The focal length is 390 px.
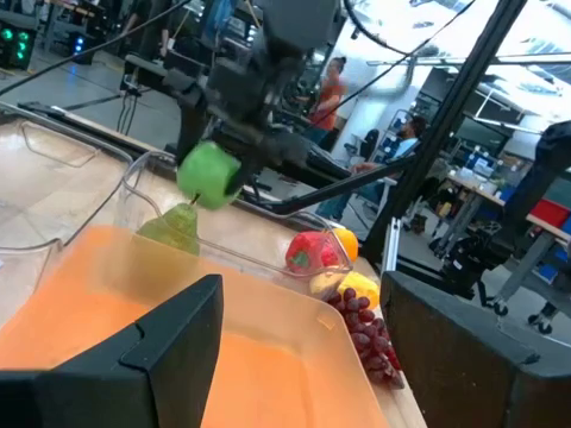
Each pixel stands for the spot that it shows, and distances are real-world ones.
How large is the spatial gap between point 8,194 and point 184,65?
0.86 m

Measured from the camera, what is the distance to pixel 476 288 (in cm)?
89.1

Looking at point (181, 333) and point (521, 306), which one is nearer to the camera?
point (181, 333)

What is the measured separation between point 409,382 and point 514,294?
3979 millimetres

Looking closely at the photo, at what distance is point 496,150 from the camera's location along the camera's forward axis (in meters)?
4.45

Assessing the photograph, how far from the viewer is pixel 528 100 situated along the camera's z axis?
14.064 feet

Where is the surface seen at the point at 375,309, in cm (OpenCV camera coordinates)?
(12.8, 13.8, 55.8)

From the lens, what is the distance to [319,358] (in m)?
0.39

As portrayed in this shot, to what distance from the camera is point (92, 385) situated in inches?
1.64

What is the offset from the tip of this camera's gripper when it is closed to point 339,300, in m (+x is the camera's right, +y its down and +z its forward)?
(0.064, 0.091, 0.388)

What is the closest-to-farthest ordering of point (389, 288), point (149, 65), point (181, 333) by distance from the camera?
point (181, 333)
point (389, 288)
point (149, 65)

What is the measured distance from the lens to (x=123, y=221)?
36.0 centimetres

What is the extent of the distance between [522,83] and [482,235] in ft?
14.05

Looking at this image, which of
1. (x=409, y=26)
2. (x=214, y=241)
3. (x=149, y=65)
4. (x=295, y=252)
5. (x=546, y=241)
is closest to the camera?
(x=295, y=252)

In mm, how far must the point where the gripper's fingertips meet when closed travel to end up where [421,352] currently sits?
37

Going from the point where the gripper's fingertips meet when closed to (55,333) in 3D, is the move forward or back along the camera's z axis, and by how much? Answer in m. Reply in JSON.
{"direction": "forward", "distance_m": 0.181}

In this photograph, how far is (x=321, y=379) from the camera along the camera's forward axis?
37.1 centimetres

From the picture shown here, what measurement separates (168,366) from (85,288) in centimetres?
33.0

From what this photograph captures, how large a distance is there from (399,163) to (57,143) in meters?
0.62

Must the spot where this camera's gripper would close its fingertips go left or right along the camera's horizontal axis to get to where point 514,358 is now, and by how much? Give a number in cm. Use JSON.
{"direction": "right", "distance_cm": 3.1}

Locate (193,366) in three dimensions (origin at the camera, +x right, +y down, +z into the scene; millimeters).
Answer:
(-19, 31, 77)

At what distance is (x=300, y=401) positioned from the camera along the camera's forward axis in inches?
13.69

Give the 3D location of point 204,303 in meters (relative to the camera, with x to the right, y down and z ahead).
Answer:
(-0.018, 0.020, 0.084)

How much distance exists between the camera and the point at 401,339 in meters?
0.09

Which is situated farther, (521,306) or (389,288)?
(521,306)

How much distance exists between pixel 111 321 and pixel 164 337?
11.92 inches

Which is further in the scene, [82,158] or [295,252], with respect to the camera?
[82,158]
